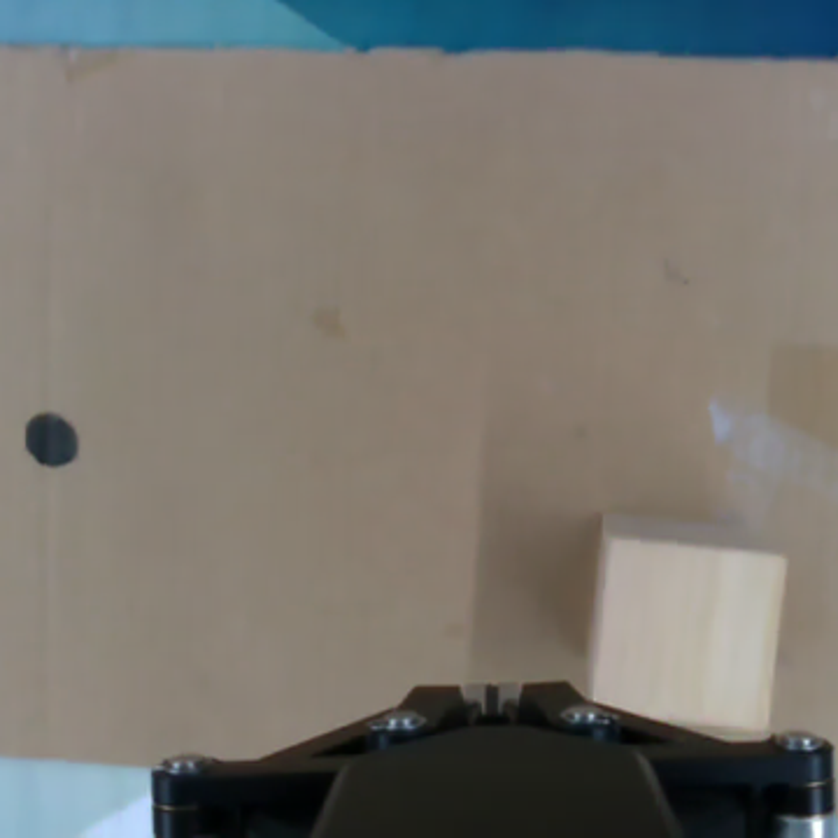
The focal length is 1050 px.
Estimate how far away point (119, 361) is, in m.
0.425
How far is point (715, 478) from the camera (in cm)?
41.3
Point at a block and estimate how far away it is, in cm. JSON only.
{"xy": [690, 594], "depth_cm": 35.7}
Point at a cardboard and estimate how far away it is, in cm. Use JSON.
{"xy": [427, 303], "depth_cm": 41.6}
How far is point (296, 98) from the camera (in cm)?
41.6
